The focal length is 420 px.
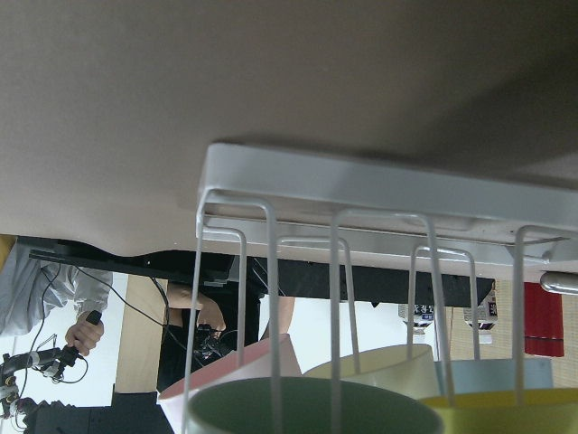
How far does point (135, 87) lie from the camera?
0.319 feet

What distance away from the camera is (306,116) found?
0.352ft

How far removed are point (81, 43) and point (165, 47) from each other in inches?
0.64

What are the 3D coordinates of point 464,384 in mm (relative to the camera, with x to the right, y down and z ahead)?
(96, 91, 231)

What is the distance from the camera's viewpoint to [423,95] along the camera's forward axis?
93 millimetres

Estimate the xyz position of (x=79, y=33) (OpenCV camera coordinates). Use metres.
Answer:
(-0.039, -0.034, 0.078)

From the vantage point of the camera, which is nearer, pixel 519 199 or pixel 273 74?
pixel 273 74

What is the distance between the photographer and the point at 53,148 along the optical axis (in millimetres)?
145

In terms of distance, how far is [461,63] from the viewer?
0.080 metres

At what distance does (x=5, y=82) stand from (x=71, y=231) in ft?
0.989

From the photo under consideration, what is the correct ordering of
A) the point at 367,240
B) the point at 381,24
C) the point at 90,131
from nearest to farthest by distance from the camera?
the point at 381,24 → the point at 90,131 → the point at 367,240

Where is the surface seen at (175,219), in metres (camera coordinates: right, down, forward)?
(-0.074, 0.000, 0.273)

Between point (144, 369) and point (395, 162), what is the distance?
1032 mm

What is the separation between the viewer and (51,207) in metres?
0.258

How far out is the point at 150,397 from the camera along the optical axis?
1013mm

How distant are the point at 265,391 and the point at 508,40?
0.131 metres

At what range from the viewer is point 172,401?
0.196 metres

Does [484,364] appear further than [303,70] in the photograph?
Yes

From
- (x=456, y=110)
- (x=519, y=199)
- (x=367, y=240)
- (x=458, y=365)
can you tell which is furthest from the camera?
(x=367, y=240)

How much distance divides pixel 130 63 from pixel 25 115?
51mm

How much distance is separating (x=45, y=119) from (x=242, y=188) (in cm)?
5.9

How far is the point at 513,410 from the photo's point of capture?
15.1 cm
